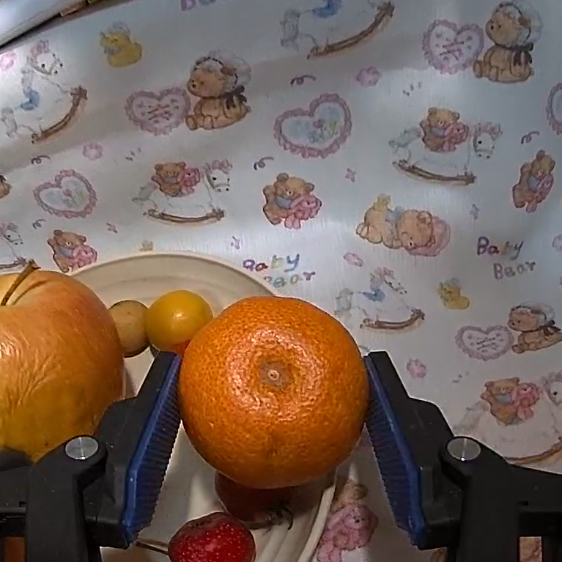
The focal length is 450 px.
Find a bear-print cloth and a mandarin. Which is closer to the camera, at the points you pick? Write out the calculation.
Bear-print cloth: pixel (425, 159), depth: about 20.7 cm
Mandarin: pixel (274, 387), depth: about 9.8 cm
Compare the depths: 9.8 < 20.7
Answer: mandarin
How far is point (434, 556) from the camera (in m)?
0.112
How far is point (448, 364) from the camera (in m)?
0.181
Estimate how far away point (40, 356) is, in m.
0.114
